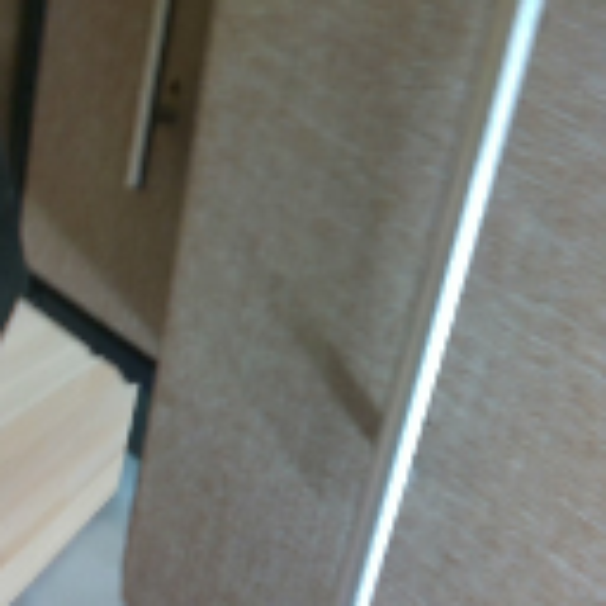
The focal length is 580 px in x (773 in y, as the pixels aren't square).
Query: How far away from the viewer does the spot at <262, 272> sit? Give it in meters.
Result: 0.222m.
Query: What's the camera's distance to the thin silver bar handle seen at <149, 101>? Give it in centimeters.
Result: 38.6cm.
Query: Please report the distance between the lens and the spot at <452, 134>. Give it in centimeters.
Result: 19.2cm.
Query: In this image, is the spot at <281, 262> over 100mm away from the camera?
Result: Yes.
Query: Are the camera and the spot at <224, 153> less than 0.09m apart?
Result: No.
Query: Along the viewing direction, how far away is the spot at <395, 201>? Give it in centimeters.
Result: 20.1cm.
